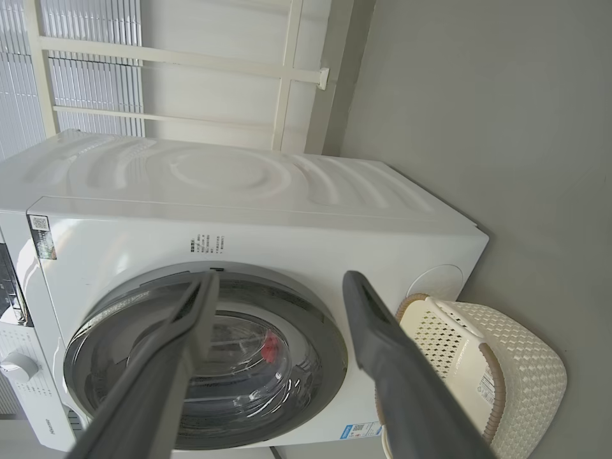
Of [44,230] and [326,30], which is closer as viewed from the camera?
[44,230]

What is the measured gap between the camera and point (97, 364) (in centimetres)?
44.1

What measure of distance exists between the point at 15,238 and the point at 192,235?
23.3 cm

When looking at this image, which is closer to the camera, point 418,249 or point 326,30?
point 418,249

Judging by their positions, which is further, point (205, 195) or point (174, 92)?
point (174, 92)

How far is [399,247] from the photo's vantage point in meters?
0.497

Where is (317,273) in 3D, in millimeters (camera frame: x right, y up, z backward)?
(16, -69, -488)

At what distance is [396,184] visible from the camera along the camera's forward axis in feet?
2.179

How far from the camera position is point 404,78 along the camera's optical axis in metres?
0.812

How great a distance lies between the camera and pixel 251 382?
0.651 metres

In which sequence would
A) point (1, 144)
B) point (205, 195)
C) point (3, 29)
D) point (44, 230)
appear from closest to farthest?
point (44, 230) < point (205, 195) < point (3, 29) < point (1, 144)

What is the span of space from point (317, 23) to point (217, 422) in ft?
4.233

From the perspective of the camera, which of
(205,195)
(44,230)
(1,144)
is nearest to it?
(44,230)

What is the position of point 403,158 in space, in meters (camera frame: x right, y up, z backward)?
(0.238, 0.176, -0.800)

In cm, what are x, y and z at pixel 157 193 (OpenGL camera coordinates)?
(-22.8, 5.5, -44.7)

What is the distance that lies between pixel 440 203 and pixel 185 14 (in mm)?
1032

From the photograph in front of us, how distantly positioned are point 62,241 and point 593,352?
0.692m

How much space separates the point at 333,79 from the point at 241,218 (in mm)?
808

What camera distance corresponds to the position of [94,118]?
105.7 centimetres

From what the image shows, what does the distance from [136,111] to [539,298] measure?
1263mm

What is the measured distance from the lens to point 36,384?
1.625 ft

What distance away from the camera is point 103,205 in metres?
0.392

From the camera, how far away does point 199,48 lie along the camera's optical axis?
105.6cm
